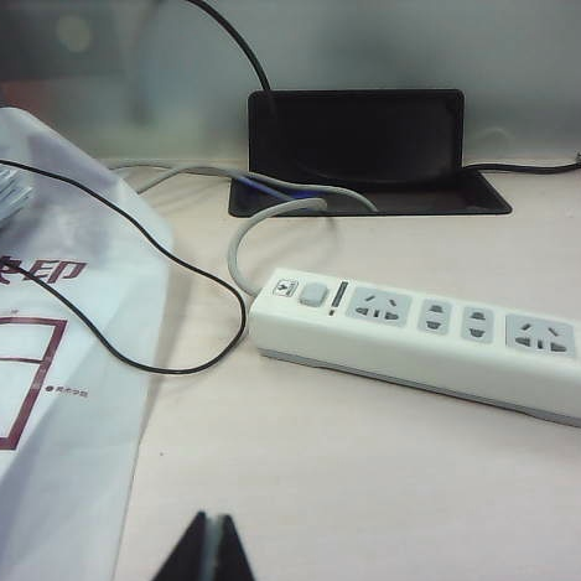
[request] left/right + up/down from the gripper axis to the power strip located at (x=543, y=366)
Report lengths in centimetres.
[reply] right by 14.7 and down by 9.0
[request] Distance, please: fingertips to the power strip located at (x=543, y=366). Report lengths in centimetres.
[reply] 24.3
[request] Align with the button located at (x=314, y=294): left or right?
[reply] right
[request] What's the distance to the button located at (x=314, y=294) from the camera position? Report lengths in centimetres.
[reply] 34.1
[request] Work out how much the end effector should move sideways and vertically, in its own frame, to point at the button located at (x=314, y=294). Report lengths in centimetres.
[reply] right by 3.5 and down by 8.4
